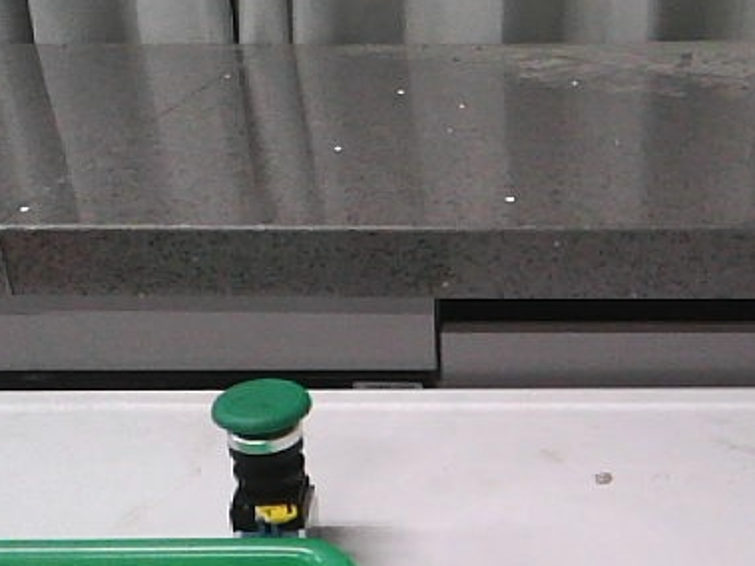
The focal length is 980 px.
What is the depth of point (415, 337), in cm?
55.4
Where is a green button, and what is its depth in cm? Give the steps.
Location: (255, 409)
Endpoints: (214, 407), (309, 407)
Apparent size = 309 − 214 = 95 px
Real size ≈ 3.7 cm
Depth = focal length × real size / apparent size = 980 × 3.7 / 95 = 38.2 cm
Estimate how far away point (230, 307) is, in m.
0.543
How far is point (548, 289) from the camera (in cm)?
52.0
